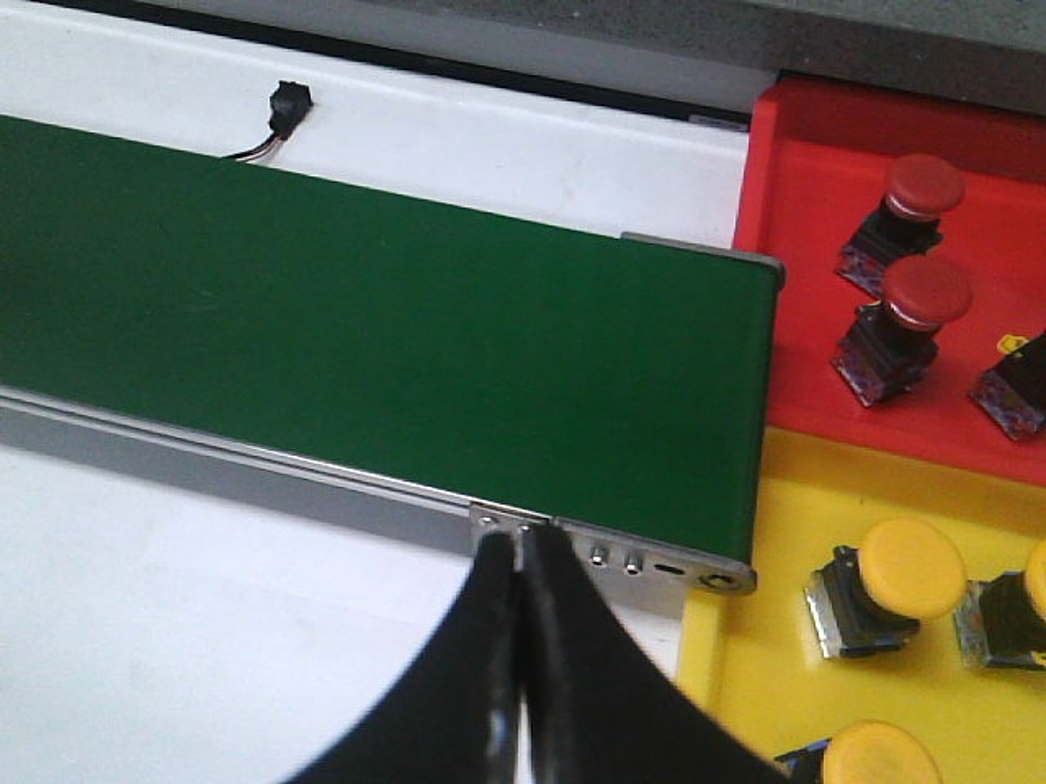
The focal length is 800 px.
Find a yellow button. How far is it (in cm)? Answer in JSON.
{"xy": [912, 570], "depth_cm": 29.2}
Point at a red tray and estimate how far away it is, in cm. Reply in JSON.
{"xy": [826, 138], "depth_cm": 51.1}
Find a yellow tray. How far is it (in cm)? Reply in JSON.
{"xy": [754, 668], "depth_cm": 34.7}
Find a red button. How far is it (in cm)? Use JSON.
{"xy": [927, 289], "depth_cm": 36.0}
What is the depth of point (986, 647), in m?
0.333
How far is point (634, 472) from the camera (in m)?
0.323
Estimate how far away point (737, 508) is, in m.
0.314
